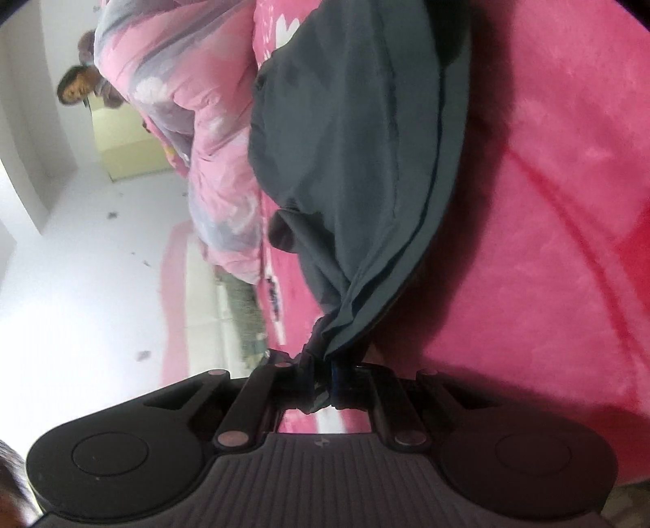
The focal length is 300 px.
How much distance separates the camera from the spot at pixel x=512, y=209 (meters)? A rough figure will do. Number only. 0.07
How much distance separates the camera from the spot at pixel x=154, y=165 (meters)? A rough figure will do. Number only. 2.03
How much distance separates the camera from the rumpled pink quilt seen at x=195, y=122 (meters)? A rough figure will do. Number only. 0.65
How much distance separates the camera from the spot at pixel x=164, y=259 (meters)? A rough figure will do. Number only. 1.73
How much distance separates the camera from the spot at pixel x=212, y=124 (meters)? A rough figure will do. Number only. 0.65
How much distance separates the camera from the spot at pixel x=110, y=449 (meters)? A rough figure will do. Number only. 0.04
